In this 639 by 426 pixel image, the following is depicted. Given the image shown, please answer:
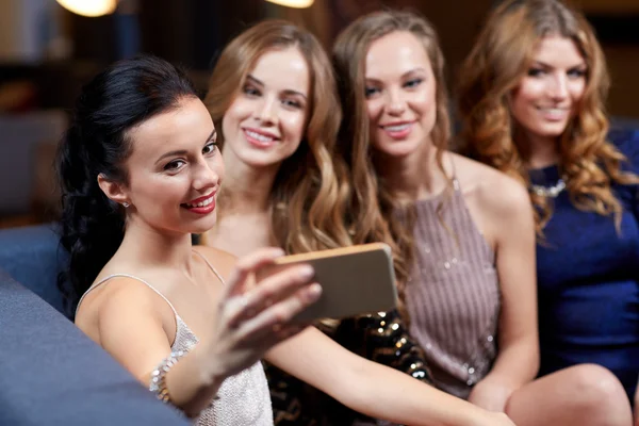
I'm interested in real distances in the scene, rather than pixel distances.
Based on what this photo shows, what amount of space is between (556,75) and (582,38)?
0.41 ft

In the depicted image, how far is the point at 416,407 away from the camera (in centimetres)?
174

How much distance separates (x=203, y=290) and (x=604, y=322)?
1230 millimetres

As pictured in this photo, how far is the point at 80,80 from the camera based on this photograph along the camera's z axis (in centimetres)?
612

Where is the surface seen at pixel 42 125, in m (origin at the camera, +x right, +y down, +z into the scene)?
(-1.67, -0.53, 5.55)

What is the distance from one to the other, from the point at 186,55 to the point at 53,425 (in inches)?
232

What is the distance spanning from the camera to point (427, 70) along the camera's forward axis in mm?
2205

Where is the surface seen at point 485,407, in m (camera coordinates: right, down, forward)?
(0.38, 0.44, 2.08)

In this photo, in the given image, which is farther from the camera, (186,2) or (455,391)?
(186,2)

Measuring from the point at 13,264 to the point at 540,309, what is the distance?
1.35 m

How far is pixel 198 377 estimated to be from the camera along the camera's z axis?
1204 mm

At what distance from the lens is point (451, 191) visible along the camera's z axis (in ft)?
7.43

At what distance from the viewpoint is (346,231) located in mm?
2156

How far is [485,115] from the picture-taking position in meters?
2.50

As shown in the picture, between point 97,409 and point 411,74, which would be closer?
point 97,409

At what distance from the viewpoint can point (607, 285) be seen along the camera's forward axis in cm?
244

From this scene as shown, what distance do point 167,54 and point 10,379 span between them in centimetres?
585

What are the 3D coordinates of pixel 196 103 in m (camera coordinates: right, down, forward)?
(-0.21, -0.18, 1.53)

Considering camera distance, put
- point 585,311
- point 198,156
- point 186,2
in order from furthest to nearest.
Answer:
1. point 186,2
2. point 585,311
3. point 198,156

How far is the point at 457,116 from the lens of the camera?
2768mm

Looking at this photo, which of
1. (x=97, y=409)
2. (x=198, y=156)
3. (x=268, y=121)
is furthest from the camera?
(x=268, y=121)

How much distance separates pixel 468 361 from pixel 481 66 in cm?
82
